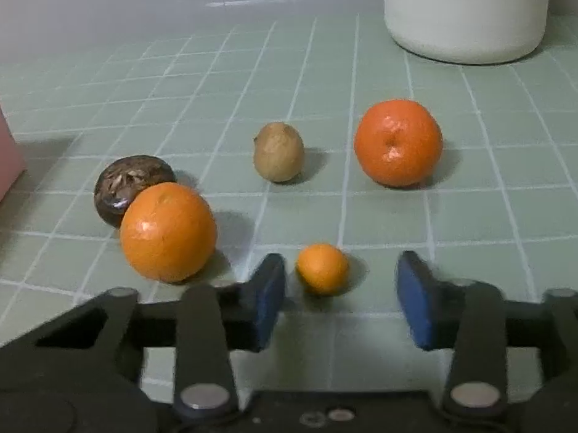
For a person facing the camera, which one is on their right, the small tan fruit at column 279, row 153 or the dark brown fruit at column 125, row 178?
the dark brown fruit
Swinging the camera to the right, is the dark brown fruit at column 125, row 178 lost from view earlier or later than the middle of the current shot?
earlier
